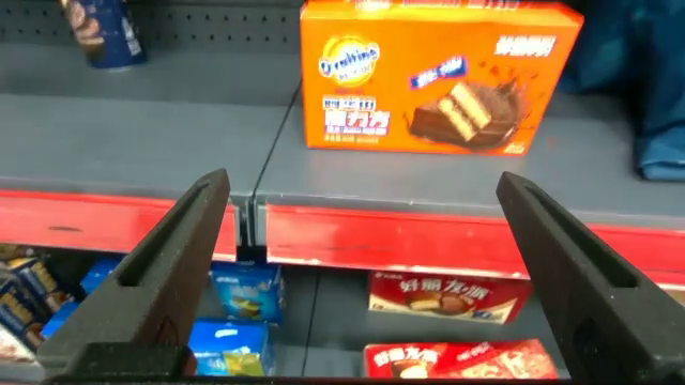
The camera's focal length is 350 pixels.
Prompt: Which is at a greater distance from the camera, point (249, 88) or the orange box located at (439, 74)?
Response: point (249, 88)

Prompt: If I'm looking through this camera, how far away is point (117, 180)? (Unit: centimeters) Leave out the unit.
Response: 24.9

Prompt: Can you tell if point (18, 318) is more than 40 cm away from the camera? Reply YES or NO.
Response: YES

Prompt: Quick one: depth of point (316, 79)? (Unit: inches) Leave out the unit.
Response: 9.8

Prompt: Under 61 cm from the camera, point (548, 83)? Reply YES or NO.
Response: YES

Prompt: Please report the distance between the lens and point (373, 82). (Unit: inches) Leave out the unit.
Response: 9.9

